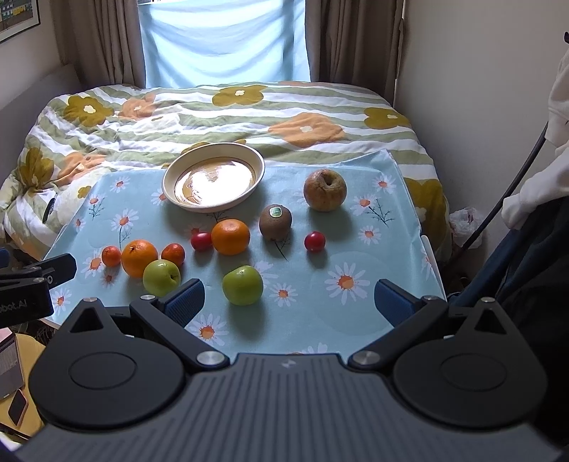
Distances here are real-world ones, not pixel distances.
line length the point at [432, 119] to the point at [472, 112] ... 30 cm
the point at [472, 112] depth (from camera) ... 74 cm
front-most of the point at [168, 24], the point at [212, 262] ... The point at [212, 262]
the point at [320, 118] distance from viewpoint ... 103 cm
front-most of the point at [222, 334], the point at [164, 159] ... The point at [222, 334]
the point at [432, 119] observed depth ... 103 cm
